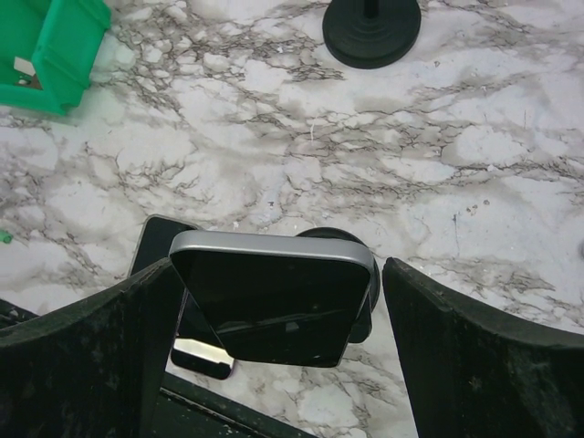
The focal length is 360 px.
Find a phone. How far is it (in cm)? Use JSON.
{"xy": [280, 298], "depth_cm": 14.0}
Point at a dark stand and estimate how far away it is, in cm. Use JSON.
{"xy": [370, 34], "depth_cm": 40.1}
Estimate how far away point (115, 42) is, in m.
0.487
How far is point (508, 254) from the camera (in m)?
0.349
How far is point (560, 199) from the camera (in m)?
0.351
